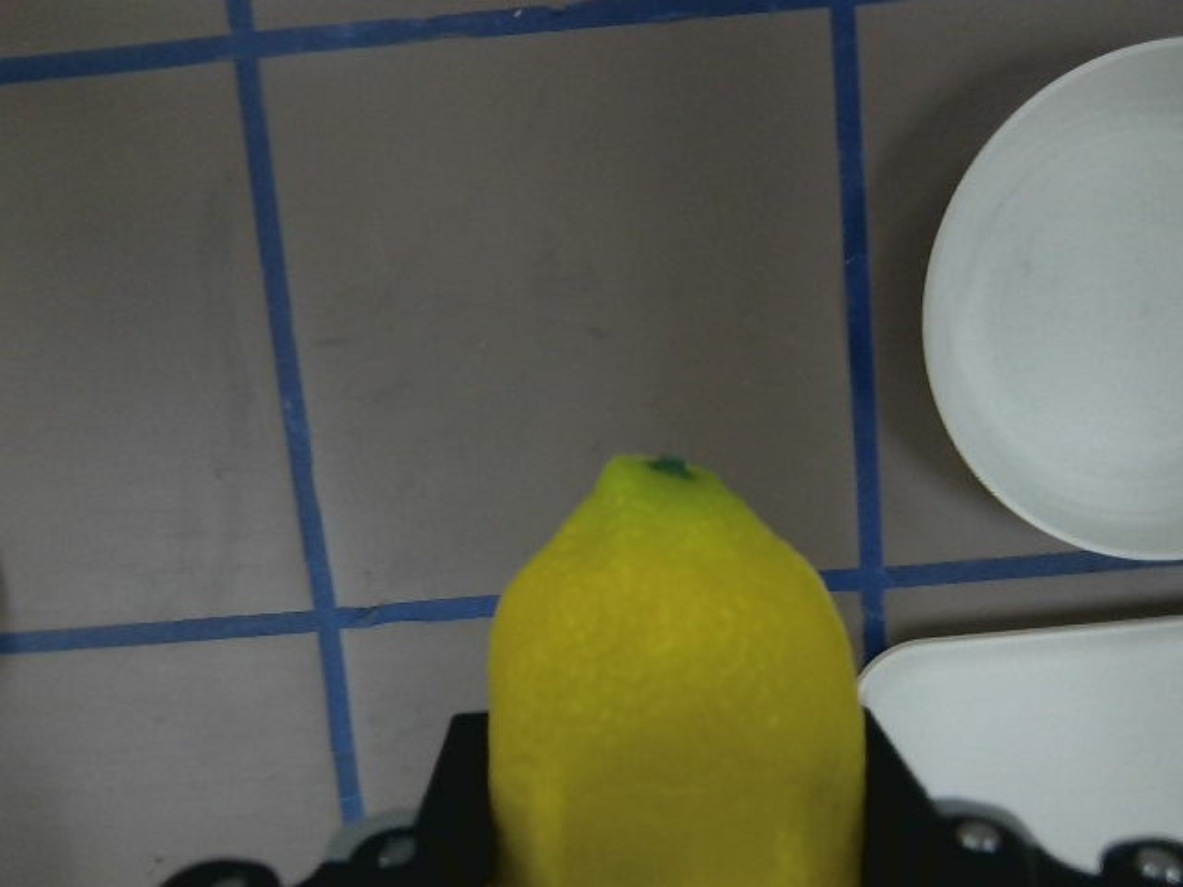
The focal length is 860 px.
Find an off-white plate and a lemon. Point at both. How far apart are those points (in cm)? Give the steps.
Off-white plate: at (1054, 291), depth ≈ 34.9 cm
Lemon: at (675, 716), depth ≈ 11.8 cm
Offset in the image plane ≈ 20.2 cm
Depth offset = 34.9 - 11.8 = 23.1 cm
Total distance = sqrt(offset in the image plane^2 + depth offset^2) = sqrt(20.2^2 + 23.1^2) = 30.7 cm
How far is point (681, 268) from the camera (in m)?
0.353
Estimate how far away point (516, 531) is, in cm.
37.0
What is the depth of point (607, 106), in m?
0.343
